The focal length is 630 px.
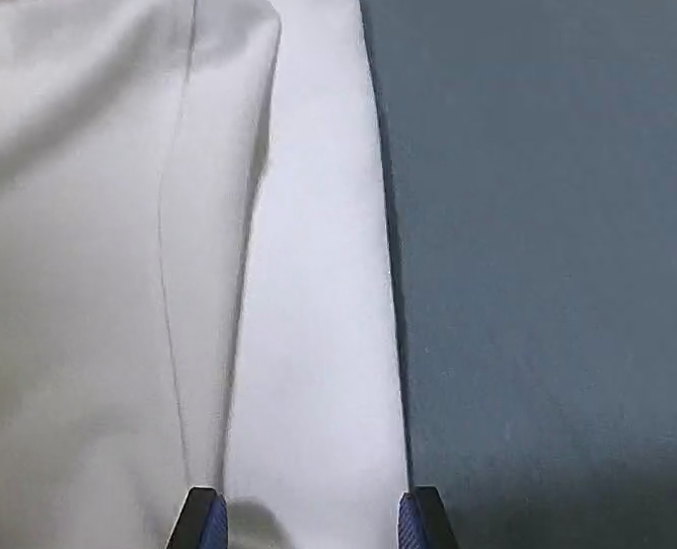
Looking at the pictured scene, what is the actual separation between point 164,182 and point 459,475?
10.3 cm

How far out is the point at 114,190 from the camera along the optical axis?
157 millimetres

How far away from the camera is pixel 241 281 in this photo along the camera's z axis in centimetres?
15.1

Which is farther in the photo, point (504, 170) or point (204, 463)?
point (504, 170)

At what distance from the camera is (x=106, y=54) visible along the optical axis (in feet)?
0.541

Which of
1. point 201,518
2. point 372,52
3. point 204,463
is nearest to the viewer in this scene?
point 201,518

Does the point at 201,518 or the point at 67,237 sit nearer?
the point at 201,518

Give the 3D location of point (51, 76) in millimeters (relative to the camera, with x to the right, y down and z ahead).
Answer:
(-81, -59, 162)

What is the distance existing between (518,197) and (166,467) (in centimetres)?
11.4

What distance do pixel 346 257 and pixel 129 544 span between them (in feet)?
0.276

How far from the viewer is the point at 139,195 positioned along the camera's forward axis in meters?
0.157

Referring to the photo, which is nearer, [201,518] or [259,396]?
[201,518]

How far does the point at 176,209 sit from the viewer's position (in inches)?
6.09

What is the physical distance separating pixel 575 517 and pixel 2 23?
0.708ft

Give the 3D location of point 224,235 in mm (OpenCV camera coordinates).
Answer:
(-28, -10, 152)

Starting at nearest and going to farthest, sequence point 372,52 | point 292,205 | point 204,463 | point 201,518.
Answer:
1. point 201,518
2. point 204,463
3. point 292,205
4. point 372,52

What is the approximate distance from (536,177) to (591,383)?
2.33 inches

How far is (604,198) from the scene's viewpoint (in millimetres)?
164

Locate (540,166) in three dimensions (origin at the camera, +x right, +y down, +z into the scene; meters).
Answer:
(0.057, -0.031, 0.170)

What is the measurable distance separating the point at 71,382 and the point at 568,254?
0.424 ft

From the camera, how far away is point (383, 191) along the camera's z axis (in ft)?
0.525

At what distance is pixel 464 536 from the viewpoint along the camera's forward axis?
0.131m

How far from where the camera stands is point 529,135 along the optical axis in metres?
0.175
